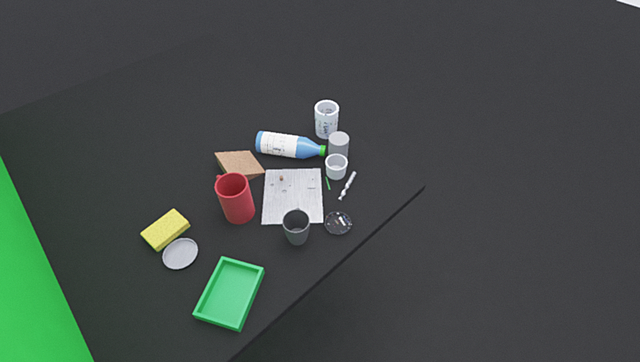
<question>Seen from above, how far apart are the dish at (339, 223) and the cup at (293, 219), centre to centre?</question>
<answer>0.104 m.</answer>
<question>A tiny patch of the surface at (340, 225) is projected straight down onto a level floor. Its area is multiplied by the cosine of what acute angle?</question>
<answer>0°.</answer>
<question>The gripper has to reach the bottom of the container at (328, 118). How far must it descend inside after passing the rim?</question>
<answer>0.092 m.</answer>
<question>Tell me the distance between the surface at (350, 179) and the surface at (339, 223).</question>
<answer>0.141 m.</answer>
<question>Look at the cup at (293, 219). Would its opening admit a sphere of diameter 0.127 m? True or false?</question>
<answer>False.</answer>
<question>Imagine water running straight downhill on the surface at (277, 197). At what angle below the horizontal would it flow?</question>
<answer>0°.</answer>
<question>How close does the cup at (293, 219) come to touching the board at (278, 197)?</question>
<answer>0.010 m.</answer>
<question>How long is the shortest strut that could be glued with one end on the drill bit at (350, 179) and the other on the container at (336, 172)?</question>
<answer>0.017 m.</answer>
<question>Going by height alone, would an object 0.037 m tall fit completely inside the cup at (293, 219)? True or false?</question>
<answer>True.</answer>
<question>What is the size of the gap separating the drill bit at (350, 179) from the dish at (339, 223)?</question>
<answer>0.039 m.</answer>
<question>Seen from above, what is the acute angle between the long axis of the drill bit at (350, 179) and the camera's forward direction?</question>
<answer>25°.</answer>
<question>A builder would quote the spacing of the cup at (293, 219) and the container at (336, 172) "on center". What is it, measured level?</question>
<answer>0.228 m.</answer>
